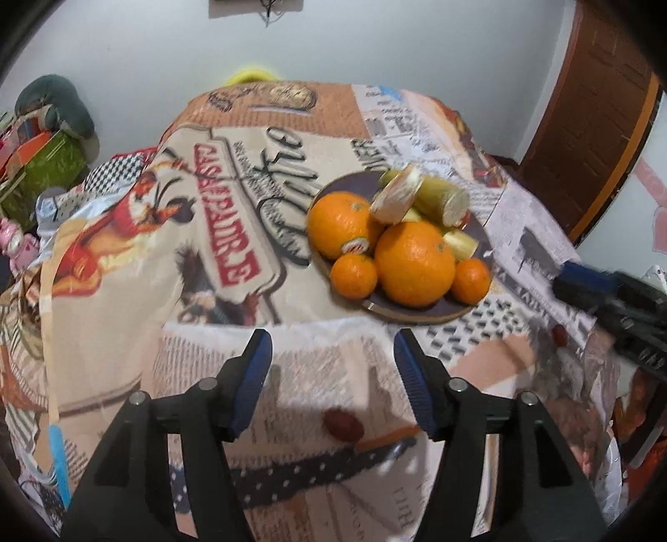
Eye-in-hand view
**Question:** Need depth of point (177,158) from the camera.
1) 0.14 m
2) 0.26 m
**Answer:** 2) 0.26 m

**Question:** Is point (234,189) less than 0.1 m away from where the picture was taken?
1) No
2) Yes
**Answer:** 1) No

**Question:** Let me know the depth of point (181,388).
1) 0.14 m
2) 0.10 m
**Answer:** 1) 0.14 m

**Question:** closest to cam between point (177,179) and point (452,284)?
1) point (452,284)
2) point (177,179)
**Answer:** 1) point (452,284)

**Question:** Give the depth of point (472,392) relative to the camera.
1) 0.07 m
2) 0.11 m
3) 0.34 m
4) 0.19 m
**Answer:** 1) 0.07 m

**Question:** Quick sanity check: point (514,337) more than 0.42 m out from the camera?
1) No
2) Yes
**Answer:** 1) No

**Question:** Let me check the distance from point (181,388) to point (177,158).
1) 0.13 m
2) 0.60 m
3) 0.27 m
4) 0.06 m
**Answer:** 3) 0.27 m

